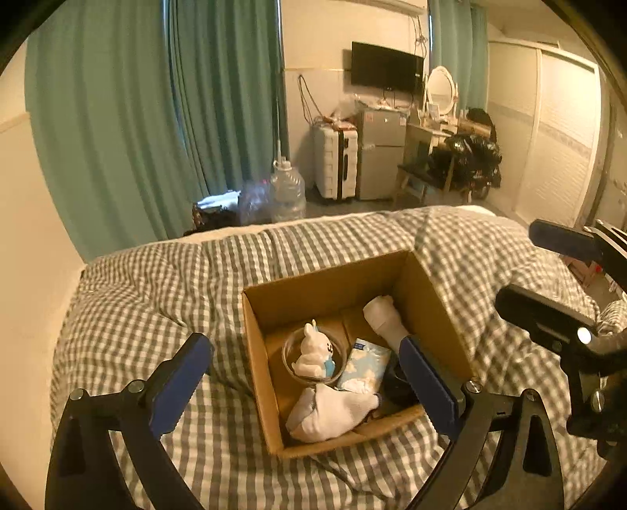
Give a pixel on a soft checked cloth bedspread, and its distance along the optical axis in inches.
(156, 297), 16 inches
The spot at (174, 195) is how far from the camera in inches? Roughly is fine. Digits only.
60
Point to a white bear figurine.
(313, 349)
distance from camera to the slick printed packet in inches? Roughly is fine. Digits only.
11
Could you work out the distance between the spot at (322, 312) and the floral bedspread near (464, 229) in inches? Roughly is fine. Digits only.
not found
